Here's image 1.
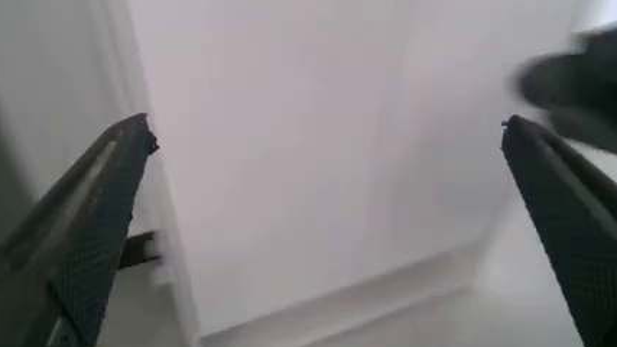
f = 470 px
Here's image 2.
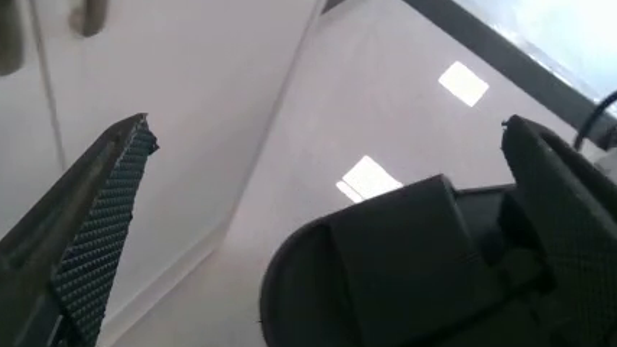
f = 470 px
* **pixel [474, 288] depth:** 10.3 inches
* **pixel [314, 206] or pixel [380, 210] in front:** pixel [380, 210]
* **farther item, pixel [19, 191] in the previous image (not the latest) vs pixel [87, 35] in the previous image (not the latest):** pixel [19, 191] in the previous image (not the latest)
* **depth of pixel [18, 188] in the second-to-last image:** 22.8 inches
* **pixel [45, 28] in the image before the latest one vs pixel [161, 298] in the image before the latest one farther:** pixel [161, 298] in the image before the latest one
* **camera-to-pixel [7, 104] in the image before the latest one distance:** 20.0 inches
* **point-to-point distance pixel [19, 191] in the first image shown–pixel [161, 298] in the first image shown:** 11.7 inches
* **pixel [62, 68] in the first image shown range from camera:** 20.0 inches
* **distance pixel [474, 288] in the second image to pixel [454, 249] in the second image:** 0.9 inches
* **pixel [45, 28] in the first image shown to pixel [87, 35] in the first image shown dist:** 1.6 inches
